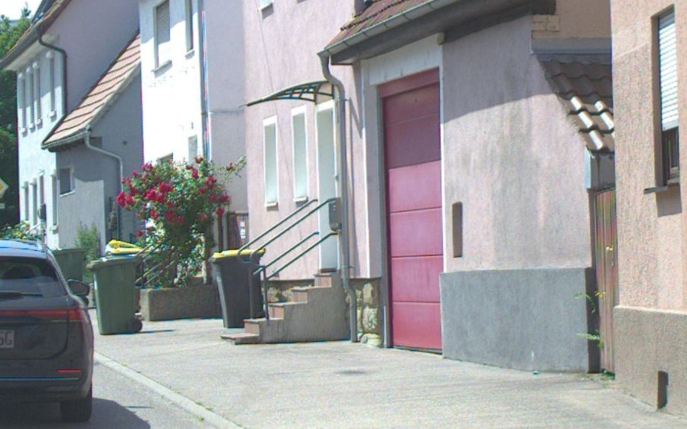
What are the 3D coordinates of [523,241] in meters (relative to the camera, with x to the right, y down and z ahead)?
(1.72, 0.25, 25.14)

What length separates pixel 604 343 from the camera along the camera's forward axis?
22.7 metres

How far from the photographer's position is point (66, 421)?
20806 millimetres

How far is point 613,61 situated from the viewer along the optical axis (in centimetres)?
2417

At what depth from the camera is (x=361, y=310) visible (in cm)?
3156

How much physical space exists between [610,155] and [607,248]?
81 cm

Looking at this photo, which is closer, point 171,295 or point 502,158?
point 502,158

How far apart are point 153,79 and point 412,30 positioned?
25.5 meters

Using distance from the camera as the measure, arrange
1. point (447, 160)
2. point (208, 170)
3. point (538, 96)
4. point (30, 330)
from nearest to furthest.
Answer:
point (30, 330) → point (538, 96) → point (447, 160) → point (208, 170)

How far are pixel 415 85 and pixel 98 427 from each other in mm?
10395

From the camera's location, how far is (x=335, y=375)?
25.5 m

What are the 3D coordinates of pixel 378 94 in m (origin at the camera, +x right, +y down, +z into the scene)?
(0.41, -1.40, 30.73)

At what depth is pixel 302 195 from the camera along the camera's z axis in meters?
35.8

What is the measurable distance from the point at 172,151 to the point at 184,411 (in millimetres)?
24900

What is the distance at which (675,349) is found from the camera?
18.6 m

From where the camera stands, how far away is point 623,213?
2218cm

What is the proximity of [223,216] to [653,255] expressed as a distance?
807 inches

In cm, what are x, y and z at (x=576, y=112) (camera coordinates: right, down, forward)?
(209, -91, 2359)

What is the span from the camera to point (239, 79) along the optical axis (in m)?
40.3

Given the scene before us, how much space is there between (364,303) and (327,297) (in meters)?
0.56

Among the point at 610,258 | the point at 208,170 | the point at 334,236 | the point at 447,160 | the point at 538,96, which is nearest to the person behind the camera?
the point at 610,258

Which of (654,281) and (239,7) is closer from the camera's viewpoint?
(654,281)

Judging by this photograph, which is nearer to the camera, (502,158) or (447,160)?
(502,158)
